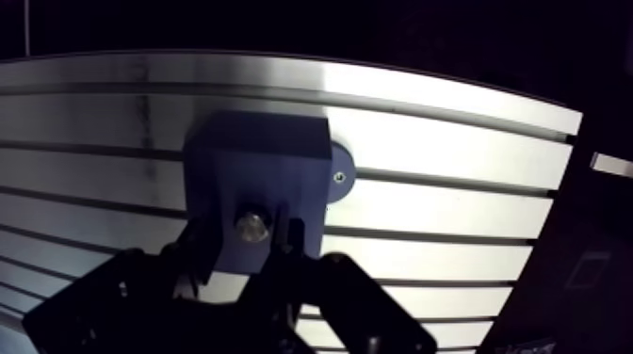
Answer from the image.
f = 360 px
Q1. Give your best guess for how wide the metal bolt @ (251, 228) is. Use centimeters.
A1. Measured across, the metal bolt @ (251, 228) comes to 1.6 cm.

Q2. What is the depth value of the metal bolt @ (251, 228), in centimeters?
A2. The depth of the metal bolt @ (251, 228) is 17.7 cm.

